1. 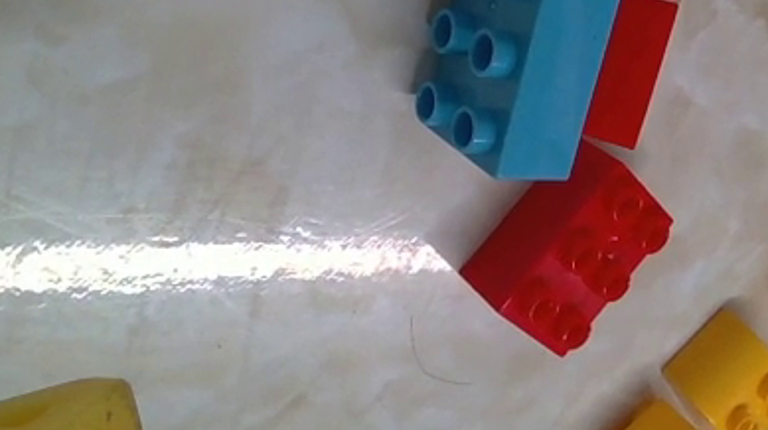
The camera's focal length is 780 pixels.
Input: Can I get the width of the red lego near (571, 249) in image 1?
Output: I'd say 0.047 m.
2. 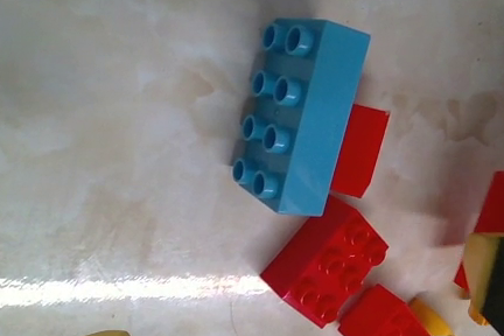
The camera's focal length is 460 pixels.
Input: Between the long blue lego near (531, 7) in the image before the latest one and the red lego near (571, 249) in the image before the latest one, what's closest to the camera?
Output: the long blue lego
